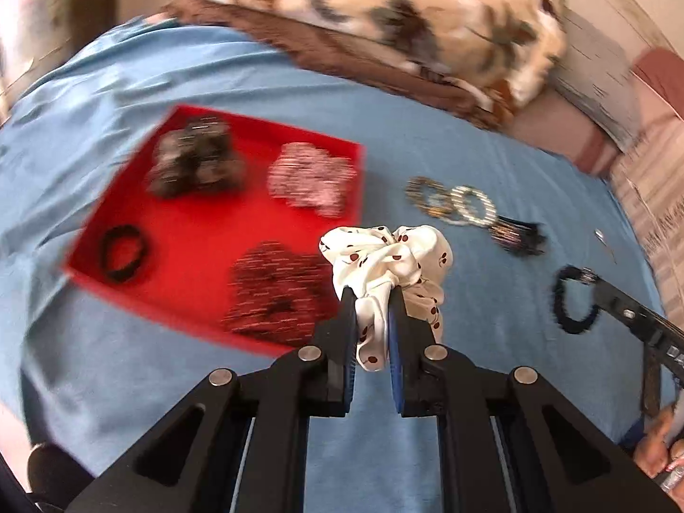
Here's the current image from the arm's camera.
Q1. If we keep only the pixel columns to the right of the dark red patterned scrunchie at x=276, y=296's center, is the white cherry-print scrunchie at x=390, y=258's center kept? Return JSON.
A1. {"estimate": "yes"}

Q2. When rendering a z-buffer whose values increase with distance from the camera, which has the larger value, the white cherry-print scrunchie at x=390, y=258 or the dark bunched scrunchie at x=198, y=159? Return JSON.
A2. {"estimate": "the dark bunched scrunchie"}

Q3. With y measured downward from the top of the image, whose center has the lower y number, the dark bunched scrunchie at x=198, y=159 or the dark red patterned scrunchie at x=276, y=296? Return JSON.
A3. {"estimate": "the dark bunched scrunchie"}

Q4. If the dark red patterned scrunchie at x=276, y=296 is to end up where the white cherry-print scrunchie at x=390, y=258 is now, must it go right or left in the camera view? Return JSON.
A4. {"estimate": "right"}

